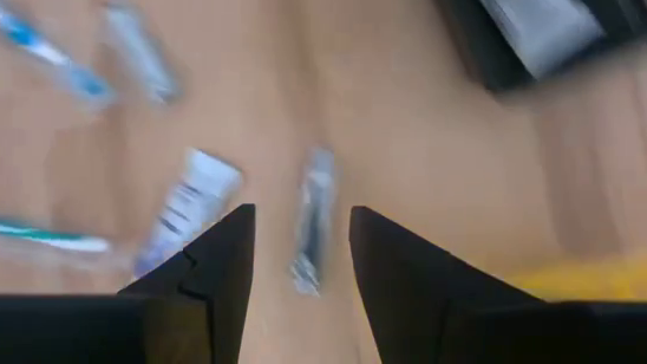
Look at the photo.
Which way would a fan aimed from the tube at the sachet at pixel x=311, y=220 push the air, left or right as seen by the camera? Right
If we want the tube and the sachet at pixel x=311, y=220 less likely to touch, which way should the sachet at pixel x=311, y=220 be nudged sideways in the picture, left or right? Right
